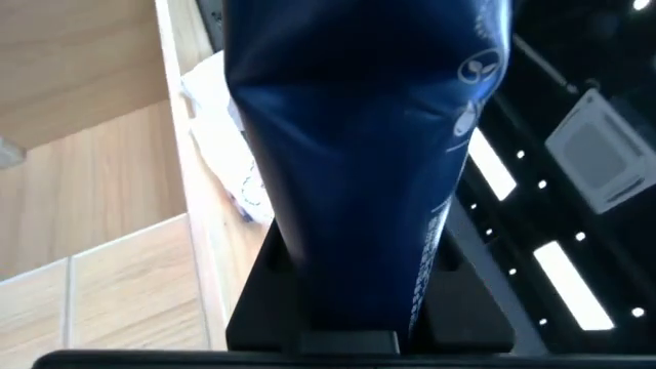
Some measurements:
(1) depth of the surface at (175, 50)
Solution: 48.4 centimetres
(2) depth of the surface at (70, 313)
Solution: 32.0 centimetres
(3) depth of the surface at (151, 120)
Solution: 111.8 centimetres
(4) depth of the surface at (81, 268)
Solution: 34.1 centimetres
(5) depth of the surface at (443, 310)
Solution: 7.0 centimetres
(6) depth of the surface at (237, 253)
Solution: 39.5 centimetres
